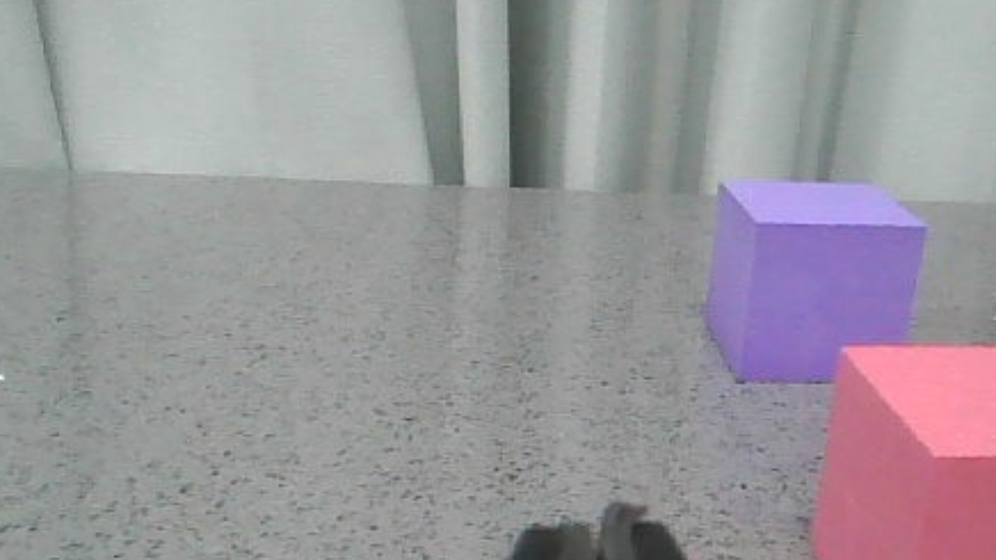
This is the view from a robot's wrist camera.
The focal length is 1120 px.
1. Let's figure out how wide the purple cube is. No need to be exact.
0.08 metres
2. Give the depth of the purple cube relative to the camera. No need to be exact.
0.39 metres
